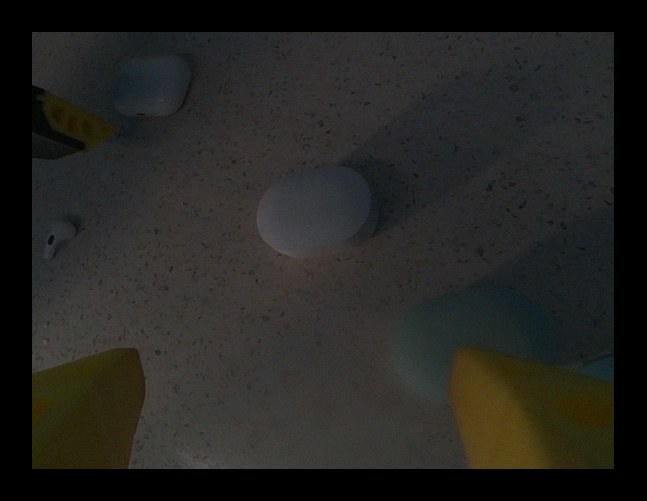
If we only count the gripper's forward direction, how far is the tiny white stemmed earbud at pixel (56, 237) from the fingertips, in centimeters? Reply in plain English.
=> About 18 cm, forward only.
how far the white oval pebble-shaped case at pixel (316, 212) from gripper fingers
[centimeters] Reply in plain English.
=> Looks like 11 cm.
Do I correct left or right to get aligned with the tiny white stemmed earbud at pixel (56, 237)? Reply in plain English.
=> The answer is left.
